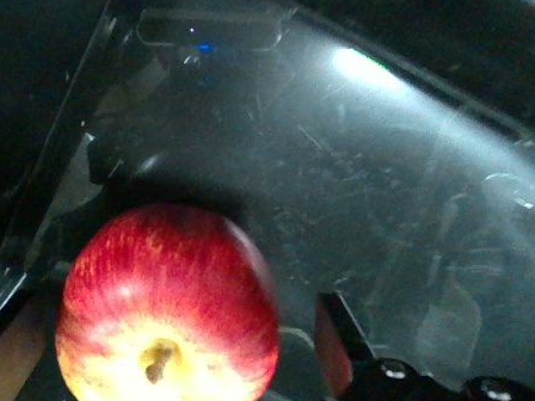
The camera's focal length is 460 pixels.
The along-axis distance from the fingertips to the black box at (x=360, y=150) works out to 0.9 inches.
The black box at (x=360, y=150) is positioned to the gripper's right.
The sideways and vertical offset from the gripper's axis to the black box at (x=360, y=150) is 2.8 inches right and 2.2 inches up.
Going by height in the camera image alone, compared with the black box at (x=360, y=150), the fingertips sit lower.
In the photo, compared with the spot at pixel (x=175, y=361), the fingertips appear higher.
